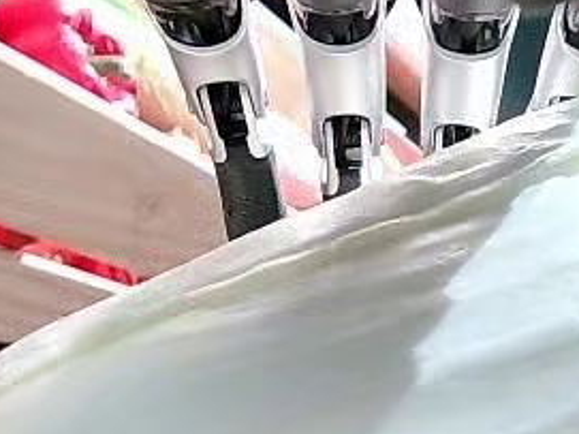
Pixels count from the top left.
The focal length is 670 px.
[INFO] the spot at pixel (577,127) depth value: 12.2 cm
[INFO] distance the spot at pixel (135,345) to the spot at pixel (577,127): 8.7 cm
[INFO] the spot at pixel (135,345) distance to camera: 10.8 cm
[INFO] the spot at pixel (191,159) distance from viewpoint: 35.5 cm
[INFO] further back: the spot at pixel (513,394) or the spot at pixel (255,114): the spot at pixel (255,114)
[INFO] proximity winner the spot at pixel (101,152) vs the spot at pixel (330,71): the spot at pixel (330,71)
